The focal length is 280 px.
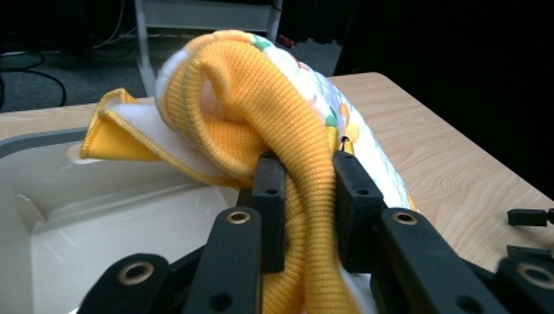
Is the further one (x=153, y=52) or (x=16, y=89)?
(x=153, y=52)

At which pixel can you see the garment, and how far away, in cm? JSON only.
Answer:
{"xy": [275, 104], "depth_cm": 9.1}

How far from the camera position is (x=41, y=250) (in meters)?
0.24

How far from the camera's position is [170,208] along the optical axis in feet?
0.97

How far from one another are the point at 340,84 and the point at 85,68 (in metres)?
1.47

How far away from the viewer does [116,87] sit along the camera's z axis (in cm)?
142.9

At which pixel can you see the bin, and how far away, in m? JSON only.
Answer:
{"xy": [98, 202], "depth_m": 0.277}

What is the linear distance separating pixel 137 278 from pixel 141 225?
9.78 inches

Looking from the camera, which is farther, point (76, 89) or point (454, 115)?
point (76, 89)

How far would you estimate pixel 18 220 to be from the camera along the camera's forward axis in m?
0.23

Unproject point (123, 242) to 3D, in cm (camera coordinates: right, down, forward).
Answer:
(-14.2, 7.9, 26.1)

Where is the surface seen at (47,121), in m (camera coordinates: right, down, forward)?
(-0.280, -0.044, 0.343)

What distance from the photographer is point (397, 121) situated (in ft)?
1.75

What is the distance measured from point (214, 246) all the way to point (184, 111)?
1.93 inches

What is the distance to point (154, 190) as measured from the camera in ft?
1.00

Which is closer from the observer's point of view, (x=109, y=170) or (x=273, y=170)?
(x=273, y=170)

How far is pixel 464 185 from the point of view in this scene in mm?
440

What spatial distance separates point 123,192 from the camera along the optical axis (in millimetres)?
290

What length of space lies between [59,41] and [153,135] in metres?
1.66
